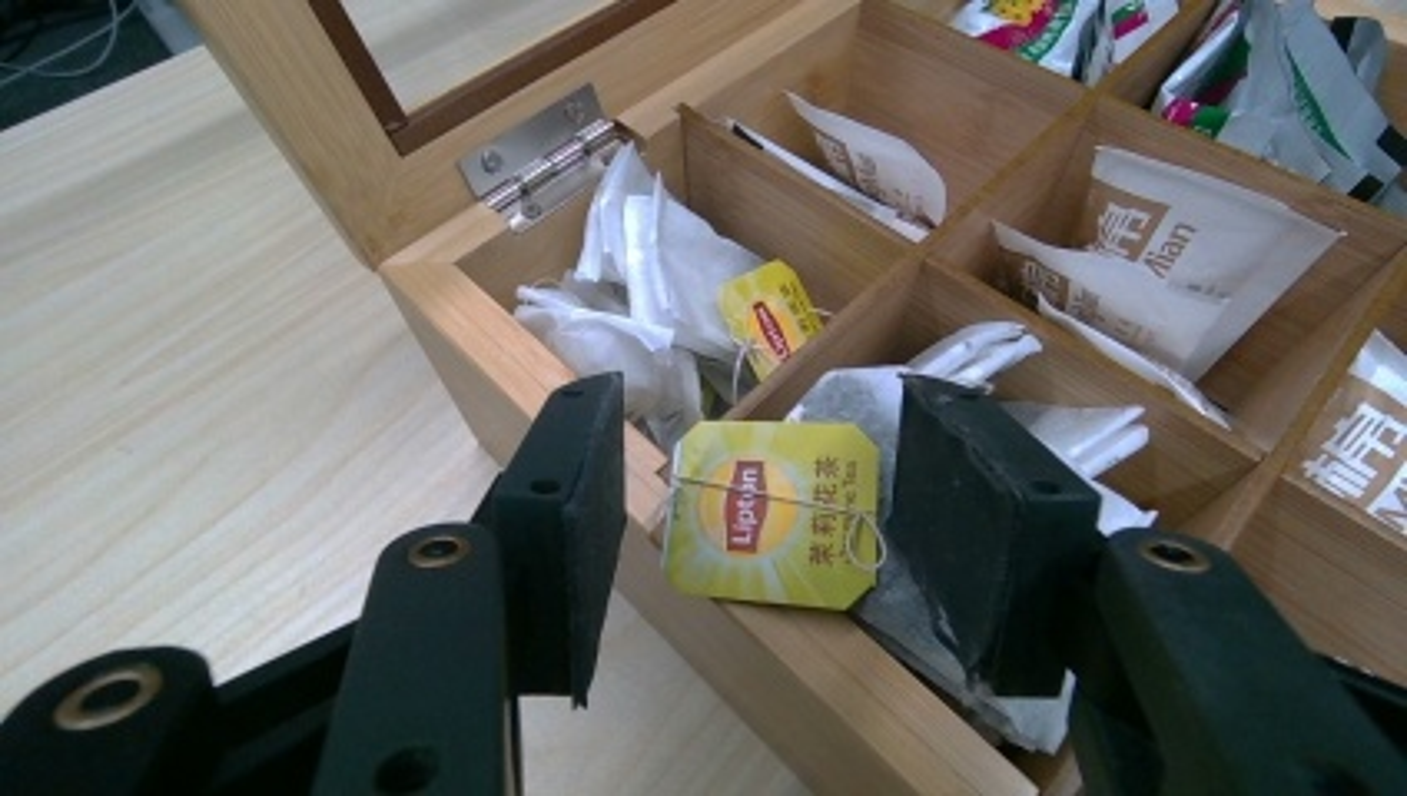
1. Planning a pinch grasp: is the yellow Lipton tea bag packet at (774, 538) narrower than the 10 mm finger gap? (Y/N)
N
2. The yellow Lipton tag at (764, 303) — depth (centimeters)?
15.8 cm
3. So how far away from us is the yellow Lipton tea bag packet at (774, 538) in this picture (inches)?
4.3 in
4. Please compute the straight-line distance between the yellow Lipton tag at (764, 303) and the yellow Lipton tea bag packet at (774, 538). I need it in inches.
2.5 in
